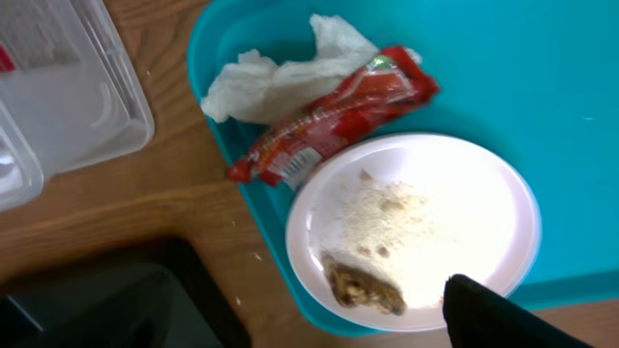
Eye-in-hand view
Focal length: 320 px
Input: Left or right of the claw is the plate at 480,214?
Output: right
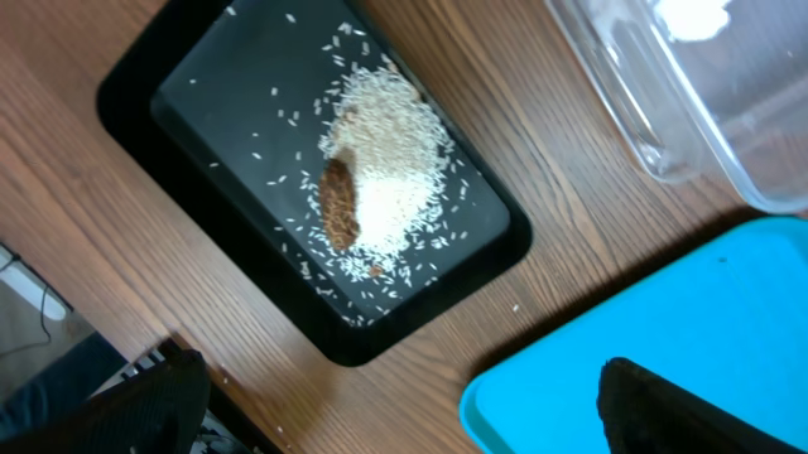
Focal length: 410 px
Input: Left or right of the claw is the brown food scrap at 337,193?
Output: left
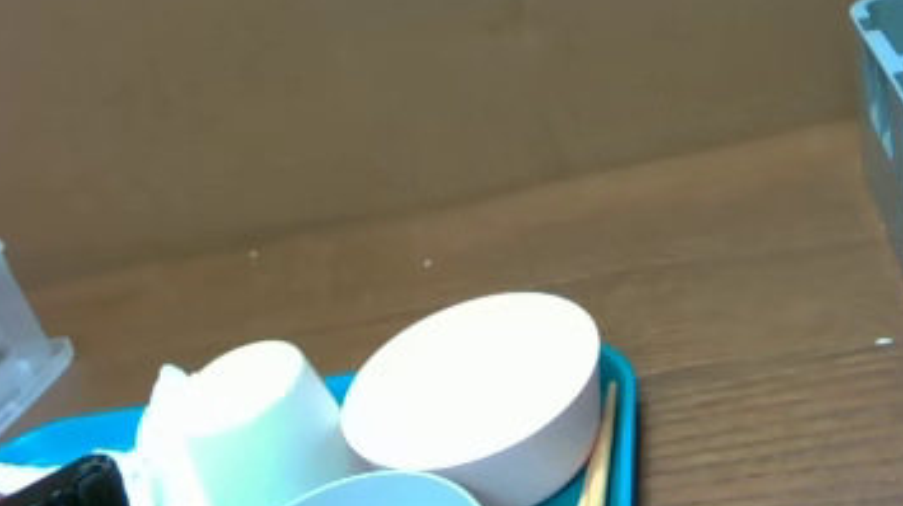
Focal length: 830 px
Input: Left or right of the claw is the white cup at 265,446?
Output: left
